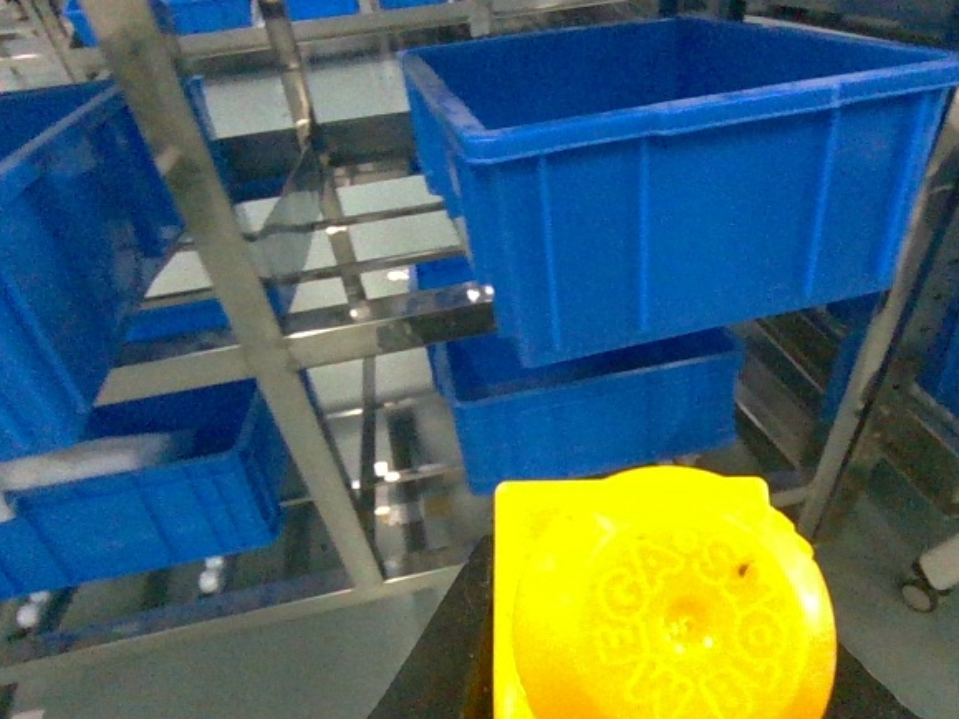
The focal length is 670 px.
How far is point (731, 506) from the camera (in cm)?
7.2
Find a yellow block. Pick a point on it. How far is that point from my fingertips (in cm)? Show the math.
Where the fingertips would meet: pixel (603, 564), depth ≈ 10.0 cm
Yellow block: pixel (663, 636), depth ≈ 6.0 cm
Forward = object depth − fingertip depth = 6.0 − 10.0 = -4.0 cm
Right of the fingertips ≈ 0.2 cm
Down from the fingertips ≈ -0.2 cm
Straight-line distance = √(forward² + right² + down²) = √((-4.0)² + 0.2² + (-0.2)²) = 4.0 cm
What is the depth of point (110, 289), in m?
0.603
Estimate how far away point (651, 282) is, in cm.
48.7
